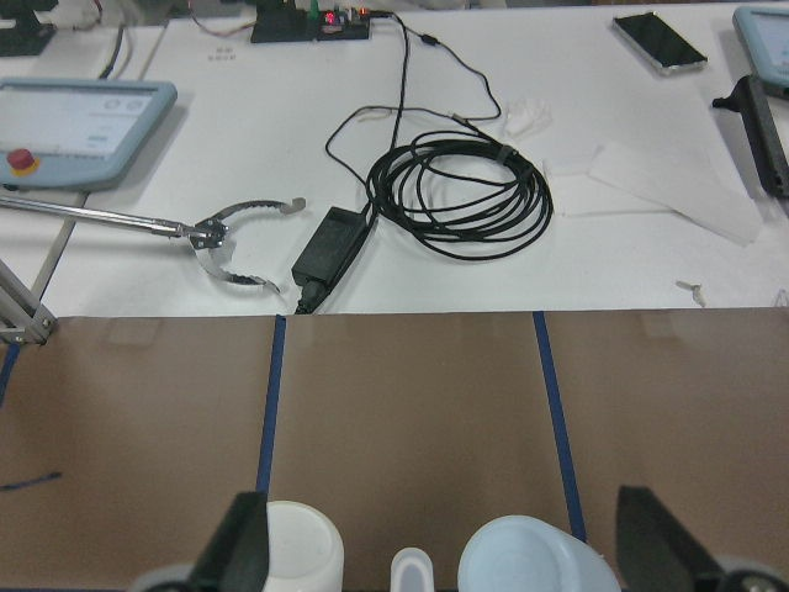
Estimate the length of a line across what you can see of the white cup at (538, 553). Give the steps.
Real size ≈ 6.5 cm
Edge pixels: (462, 553), (596, 553)
Size in pixels = 596 − 462 = 134 px
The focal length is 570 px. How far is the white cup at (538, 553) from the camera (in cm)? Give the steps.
Distance from the camera = focal length × real size ÷ size in pixels = 570 × 6.5 ÷ 134 = 27.6 cm
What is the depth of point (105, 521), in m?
0.43
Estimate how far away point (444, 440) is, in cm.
45.9
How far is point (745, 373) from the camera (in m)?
0.48
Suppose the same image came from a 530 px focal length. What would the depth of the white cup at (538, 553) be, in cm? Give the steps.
Distance from the camera = focal length × real size ÷ size in pixels = 530 × 6.5 ÷ 134 = 25.7 cm
